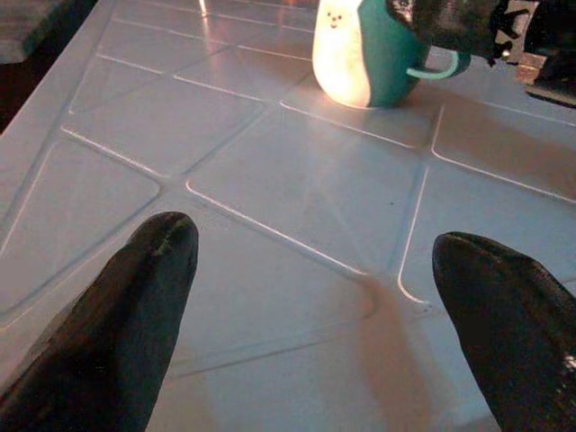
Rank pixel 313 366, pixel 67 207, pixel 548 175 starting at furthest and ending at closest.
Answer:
pixel 548 175, pixel 67 207, pixel 313 366

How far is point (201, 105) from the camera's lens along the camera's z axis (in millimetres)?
242

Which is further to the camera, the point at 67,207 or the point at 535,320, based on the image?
the point at 67,207

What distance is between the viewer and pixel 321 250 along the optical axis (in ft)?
0.469

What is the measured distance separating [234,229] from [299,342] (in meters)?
0.057

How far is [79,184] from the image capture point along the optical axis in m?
0.169

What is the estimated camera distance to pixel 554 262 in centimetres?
14.2

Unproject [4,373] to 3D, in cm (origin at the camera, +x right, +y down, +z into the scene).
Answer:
(-7.9, 4.3, 10.0)

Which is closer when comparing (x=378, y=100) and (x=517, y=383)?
(x=517, y=383)

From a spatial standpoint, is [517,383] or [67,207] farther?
[67,207]

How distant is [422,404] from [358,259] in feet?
0.179

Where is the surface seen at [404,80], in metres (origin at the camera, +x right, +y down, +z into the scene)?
(0.073, -0.088, 0.234)

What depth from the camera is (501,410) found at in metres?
0.071

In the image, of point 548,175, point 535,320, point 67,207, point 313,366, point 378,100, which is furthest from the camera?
point 378,100

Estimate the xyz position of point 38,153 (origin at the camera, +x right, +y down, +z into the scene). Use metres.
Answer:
(-0.133, -0.033, 0.190)

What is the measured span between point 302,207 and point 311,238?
0.020 metres

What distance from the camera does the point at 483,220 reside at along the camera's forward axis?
0.161 meters

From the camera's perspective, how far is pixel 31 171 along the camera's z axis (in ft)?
0.578

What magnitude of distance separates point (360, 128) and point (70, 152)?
165 millimetres

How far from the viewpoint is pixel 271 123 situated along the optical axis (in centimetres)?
22.6

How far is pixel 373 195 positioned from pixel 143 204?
104 mm

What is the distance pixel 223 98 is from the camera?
253 mm
